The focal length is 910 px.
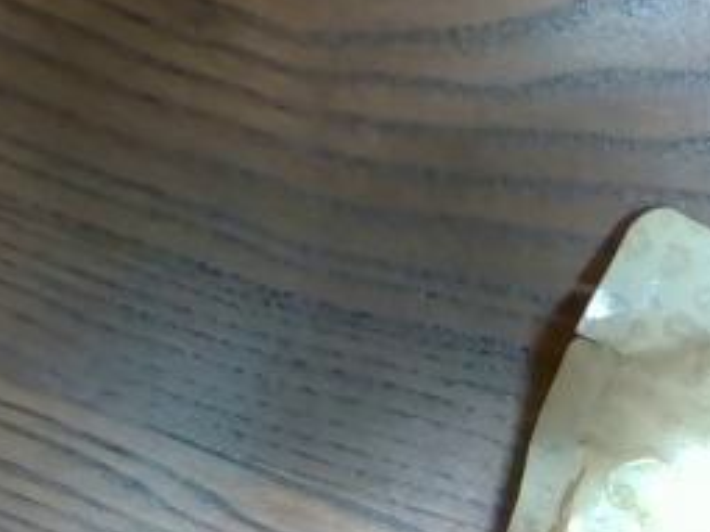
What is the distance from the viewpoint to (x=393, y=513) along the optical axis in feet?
0.624

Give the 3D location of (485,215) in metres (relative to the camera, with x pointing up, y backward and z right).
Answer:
(0.009, -0.165, 0.024)

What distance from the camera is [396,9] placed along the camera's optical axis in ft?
0.507

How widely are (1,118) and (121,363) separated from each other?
0.053 metres

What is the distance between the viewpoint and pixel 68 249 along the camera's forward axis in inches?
6.95

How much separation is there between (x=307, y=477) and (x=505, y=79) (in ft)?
0.297

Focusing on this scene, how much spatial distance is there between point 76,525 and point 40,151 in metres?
0.083

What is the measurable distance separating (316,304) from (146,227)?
0.036 meters

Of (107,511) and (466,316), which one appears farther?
(107,511)

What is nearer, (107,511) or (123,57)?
(123,57)

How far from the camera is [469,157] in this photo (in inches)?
6.38

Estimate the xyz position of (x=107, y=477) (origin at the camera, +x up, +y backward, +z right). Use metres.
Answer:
(-0.045, -0.194, -0.053)

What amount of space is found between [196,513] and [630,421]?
0.094 metres

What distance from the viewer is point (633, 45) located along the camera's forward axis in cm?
15.3

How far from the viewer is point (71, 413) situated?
190mm

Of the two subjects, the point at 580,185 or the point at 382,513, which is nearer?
the point at 580,185

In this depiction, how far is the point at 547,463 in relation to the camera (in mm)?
163

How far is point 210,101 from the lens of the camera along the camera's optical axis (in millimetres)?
163

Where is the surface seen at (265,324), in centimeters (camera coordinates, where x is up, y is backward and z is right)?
(-1.1, -17.8, -1.7)

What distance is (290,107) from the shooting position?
0.162 meters

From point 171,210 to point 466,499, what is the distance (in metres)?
0.084
